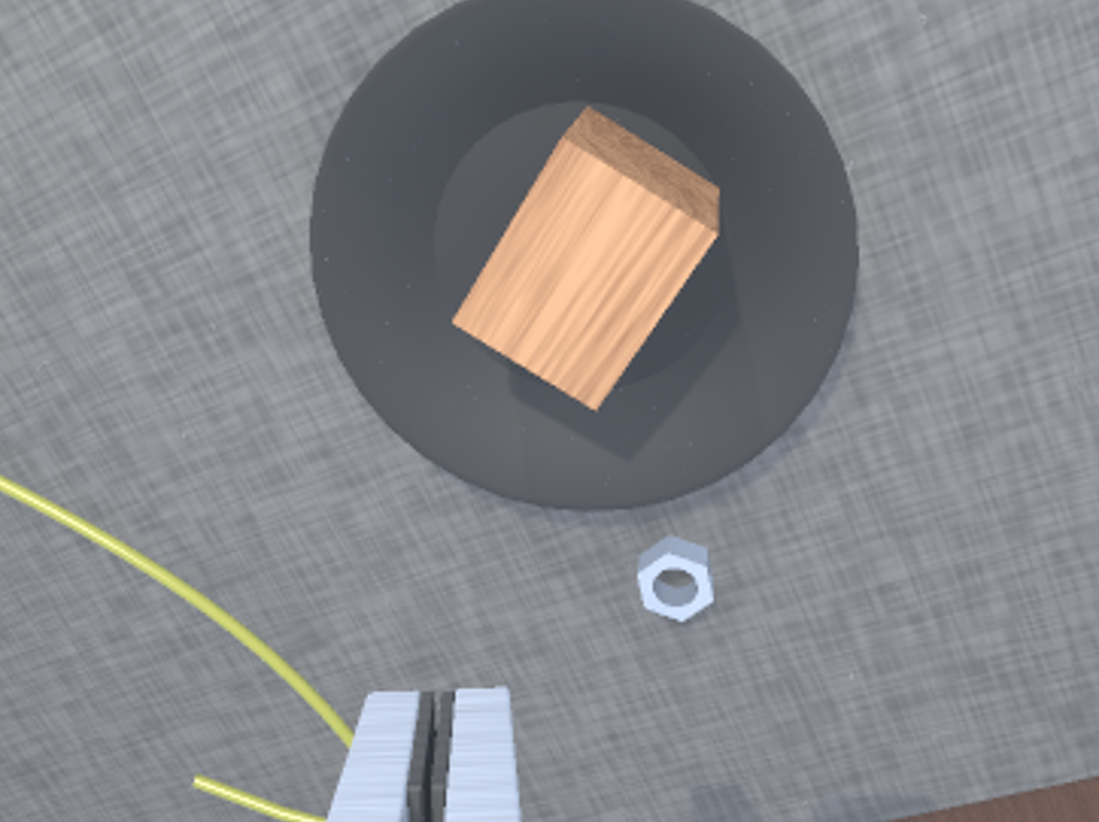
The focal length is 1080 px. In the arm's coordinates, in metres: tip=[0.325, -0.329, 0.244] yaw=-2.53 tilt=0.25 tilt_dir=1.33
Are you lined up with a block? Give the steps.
Block: pixel (593, 259)
Spot straight below the gripper: (604, 272)
Error right in the image: about -0.004 m
Error up in the image: about 0.004 m
Image right, in the arm's axes = (cos(yaw), sin(yaw)) = (cos(-2.53), sin(-2.53)) = (-0.819, -0.574)
Image up, in the arm's axes = (-sin(yaw), cos(yaw)) = (0.574, -0.819)
Move = error right * image right + error up * image up = -0.004 * (-0.819, -0.574) + 0.004 * (0.574, -0.819) = (0.006, -0.001) m
Target = tip + move = (0.325, -0.329) + (0.006, -0.001) = (0.331, -0.330) m
Distance to move = sqrt(0.006^2 + (-0.001)^2) = 0.006 m
Lined up (within 0.02 m)? 0.006 < 0.02, so yes
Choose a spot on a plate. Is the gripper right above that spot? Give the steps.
Plate: pixel (472, 165)
Spot straight below the gripper: (604, 272)
Error right in the image: about -0.052 m
Error up in the image: about 0.018 m
Image right, in the arm's axes = (cos(yaw), sin(yaw)) = (cos(-2.53), sin(-2.53)) = (-0.819, -0.574)
Image up, in the arm's axes = (-sin(yaw), cos(yaw)) = (0.574, -0.819)
Move = error right * image right + error up * image up = -0.052 * (-0.819, -0.574) + 0.018 * (0.574, -0.819) = (0.053, 0.015) m
Target = tip + move = (0.325, -0.329) + (0.053, 0.015) = (0.378, -0.314) m
Distance to move = sqrt(0.053^2 + 0.015^2) = 0.055 m
Lined up (within 0.02 m)? 0.055 >= 0.02, so no
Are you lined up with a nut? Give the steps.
Nut: pixel (675, 596)
Spot straight below the gripper: (604, 272)
Error right in the image: about 0.021 m
Error up in the image: about -0.144 m
Image right, in the arm's axes = (cos(yaw), sin(yaw)) = (cos(-2.53), sin(-2.53)) = (-0.819, -0.574)
Image up, in the arm's axes = (-sin(yaw), cos(yaw)) = (0.574, -0.819)
Move = error right * image right + error up * image up = 0.021 * (-0.819, -0.574) + (-0.144) * (0.574, -0.819) = (-0.100, 0.106) m
Target = tip + move = (0.325, -0.329) + (-0.100, 0.106) = (0.225, -0.223) m
Distance to move = sqrt((-0.100)^2 + 0.106^2) = 0.146 m
Lined up (within 0.02 m)? 0.146 >= 0.02, so no
